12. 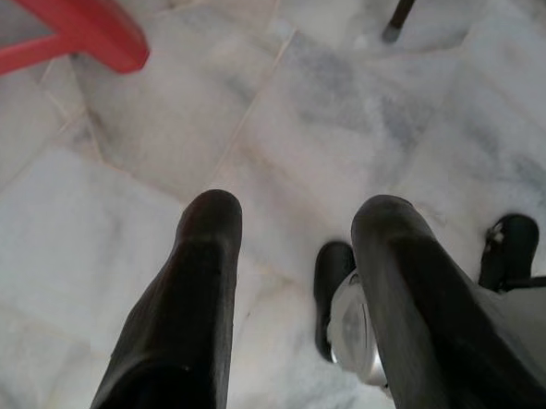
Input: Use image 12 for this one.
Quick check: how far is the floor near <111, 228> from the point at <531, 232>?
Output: 682 mm.
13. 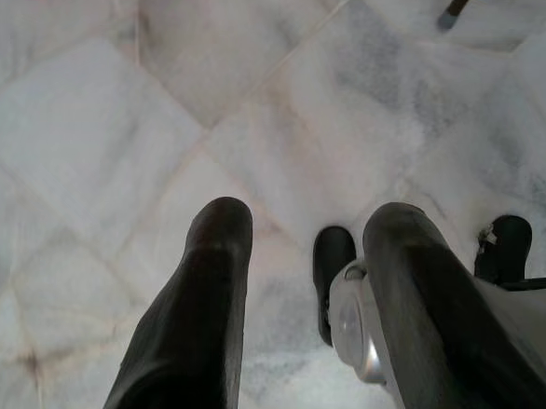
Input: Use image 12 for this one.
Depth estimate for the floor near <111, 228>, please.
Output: 621 mm.
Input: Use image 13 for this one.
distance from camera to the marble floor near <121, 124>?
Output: 652 mm.
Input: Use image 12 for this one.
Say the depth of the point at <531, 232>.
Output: 595 mm.
